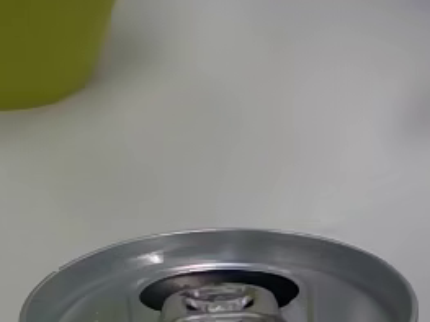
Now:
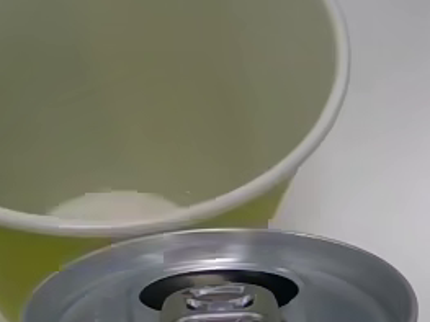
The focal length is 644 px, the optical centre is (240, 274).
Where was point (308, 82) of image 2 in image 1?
out of view
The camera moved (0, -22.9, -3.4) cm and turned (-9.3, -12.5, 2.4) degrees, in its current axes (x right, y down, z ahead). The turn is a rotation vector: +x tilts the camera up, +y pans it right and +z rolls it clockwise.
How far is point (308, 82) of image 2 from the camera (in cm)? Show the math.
Same point in image 1: out of view, so can't triangulate
Depth by eye: about 30.0 cm
